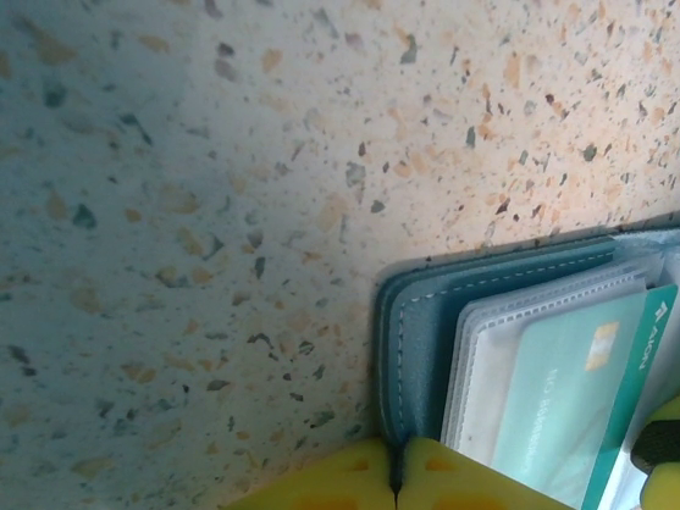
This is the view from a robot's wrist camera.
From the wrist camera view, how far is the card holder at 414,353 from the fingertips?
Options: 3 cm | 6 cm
3 cm
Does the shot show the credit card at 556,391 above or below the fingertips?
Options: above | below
above
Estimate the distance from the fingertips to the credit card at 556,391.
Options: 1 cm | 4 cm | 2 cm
4 cm
